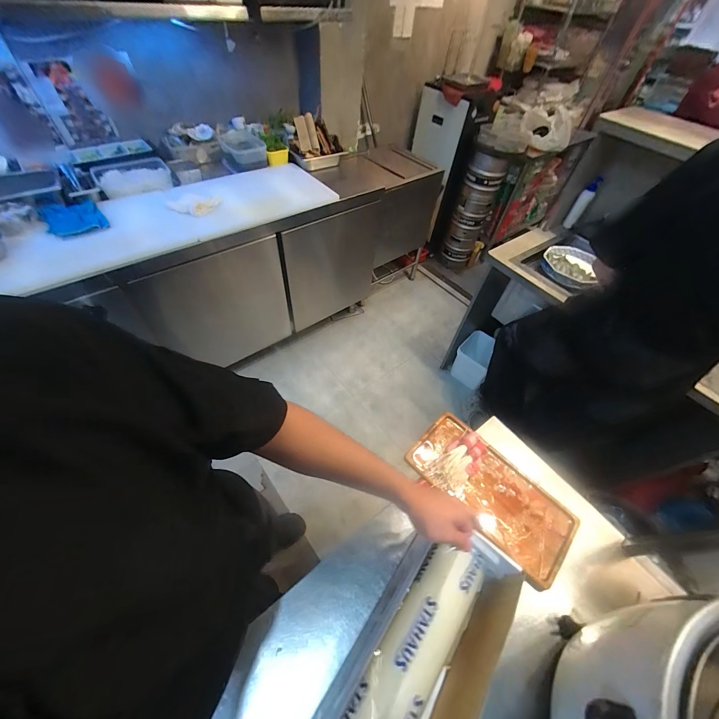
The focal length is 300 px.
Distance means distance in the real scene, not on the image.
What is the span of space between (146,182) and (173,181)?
0.383ft

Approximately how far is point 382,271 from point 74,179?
5.624ft

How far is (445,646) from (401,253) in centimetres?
198.2

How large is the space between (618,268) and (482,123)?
1581 millimetres

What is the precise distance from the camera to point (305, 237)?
53.15 inches

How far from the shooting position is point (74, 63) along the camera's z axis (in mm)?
1030

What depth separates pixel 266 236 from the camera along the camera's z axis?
1.209m

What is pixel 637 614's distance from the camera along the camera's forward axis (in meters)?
0.445

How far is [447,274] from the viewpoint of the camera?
8.155ft

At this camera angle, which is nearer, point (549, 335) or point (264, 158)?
point (549, 335)

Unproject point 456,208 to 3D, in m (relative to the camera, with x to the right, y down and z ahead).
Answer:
(0.735, -1.143, 2.305)

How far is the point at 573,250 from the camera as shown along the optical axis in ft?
4.305

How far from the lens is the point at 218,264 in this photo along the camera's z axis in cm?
130.4

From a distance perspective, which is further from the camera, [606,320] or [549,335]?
[549,335]

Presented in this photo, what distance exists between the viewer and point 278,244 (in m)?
1.292

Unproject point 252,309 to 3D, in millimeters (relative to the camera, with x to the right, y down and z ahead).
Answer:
(-526, -246, 1497)

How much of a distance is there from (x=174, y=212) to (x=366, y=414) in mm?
1250

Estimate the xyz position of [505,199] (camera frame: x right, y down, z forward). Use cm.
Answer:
(108.3, -118.4, 224.6)

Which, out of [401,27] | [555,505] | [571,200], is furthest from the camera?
[401,27]

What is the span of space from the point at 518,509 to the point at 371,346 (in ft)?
4.583

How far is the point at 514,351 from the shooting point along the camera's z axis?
123.4 centimetres

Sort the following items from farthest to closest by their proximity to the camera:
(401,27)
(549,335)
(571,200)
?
(401,27) > (571,200) > (549,335)

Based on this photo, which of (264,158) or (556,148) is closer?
(264,158)
